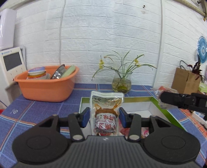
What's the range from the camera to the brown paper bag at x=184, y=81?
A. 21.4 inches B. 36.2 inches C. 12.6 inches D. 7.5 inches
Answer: A
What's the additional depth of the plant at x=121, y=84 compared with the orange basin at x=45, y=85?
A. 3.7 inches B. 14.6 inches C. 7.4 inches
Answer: C
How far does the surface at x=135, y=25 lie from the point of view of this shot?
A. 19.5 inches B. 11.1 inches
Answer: A
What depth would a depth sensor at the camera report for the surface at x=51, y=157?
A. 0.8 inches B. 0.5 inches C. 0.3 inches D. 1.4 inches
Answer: D
